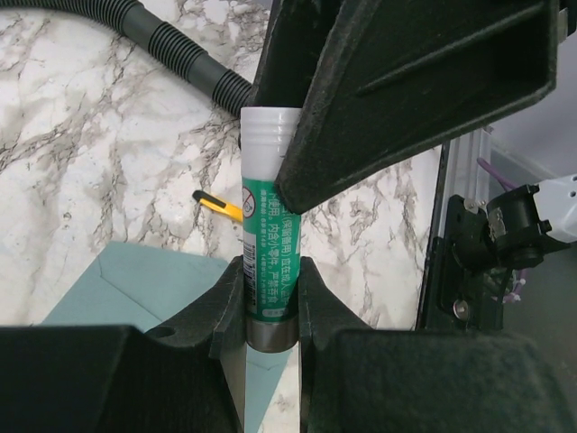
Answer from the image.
For the spot at (417, 309) and the spot at (86, 295), which is farther from the camera?
the spot at (417, 309)
How much farther from the viewer is the spot at (499, 268) than the spot at (452, 109)?
approximately 397 millimeters
Is the spot at (162, 135) more than 1000 millimeters from where the picture was taken?
no
What's the camera's distance to the spot at (209, 119)?
approximately 459 millimeters
Check whether the distance from the camera to the spot at (165, 97) is below 240 millimeters.
no
For the log: distance between the spot at (209, 119) and the spot at (86, 295)?
approximately 255 millimeters
